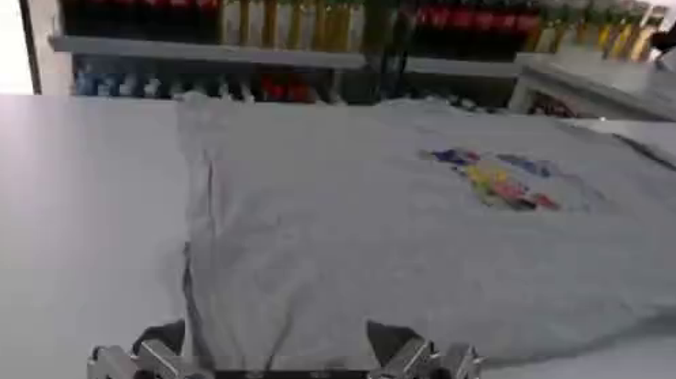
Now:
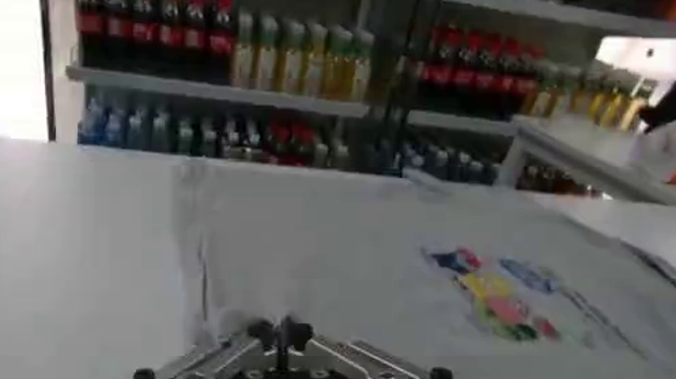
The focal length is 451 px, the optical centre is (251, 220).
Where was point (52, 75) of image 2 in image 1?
[35, 49]
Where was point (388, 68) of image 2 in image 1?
[382, 18]
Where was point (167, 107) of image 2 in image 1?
[157, 75]
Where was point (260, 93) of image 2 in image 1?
[252, 49]
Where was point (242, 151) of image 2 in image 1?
hidden
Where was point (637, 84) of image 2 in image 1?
[646, 13]
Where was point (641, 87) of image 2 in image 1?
[651, 16]
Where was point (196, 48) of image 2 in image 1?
[182, 6]
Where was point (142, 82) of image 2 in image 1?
[128, 46]
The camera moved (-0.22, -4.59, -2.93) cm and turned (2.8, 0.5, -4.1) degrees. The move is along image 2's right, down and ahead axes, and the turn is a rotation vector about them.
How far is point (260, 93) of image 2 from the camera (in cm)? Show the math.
Same point in image 1: (252, 49)
Lens distortion: small
Without the rotation = (252, 49) rotated by (-2.8, -0.5, 4.1) degrees = (259, 74)
Parallax in y = 74 - 93 = -19 px
Pixels from centre = 74 - 220 = -146 px
Depth = (focal length * move down - pixels from centre * move ahead) / parallax = (451 * (-4.59) - (-146) * (-2.93)) / (-19) = (-2070.09 - 427.78) / (-19) = -2497.87 / (-19) = 131.5 cm
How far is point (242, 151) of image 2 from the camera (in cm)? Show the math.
Same point in image 1: hidden, so can't triangulate
Depth by eye: about 139.0 cm
